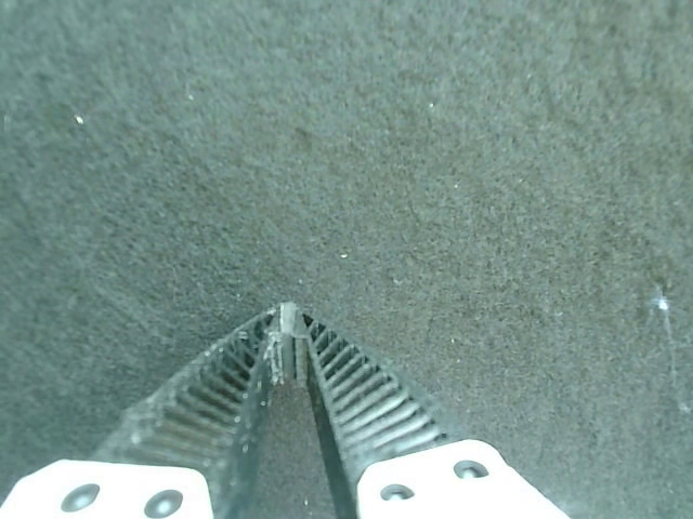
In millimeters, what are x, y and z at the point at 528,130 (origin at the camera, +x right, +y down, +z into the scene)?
(65, -41, 166)

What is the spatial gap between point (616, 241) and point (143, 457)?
0.534 ft

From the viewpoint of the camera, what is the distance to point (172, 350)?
152mm

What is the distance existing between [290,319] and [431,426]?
0.171 feet

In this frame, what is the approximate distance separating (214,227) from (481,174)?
89mm

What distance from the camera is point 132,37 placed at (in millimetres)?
145

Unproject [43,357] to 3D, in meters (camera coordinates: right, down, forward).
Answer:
(-0.087, 0.032, 0.148)

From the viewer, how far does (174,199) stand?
14.9cm

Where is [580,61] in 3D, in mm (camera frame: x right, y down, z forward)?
(82, -63, 164)

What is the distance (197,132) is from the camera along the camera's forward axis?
14.9cm

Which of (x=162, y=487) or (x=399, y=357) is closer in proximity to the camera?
(x=162, y=487)

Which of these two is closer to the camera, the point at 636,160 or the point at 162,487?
the point at 162,487

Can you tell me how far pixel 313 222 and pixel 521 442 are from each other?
0.351ft

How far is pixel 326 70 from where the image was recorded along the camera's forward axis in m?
0.153

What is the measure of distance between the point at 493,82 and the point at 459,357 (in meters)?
0.092

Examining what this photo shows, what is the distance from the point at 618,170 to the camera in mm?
170

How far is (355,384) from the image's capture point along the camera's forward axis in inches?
3.86

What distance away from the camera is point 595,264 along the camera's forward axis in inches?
6.77

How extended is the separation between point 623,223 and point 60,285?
18.5 centimetres

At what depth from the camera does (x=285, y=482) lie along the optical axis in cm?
16.4
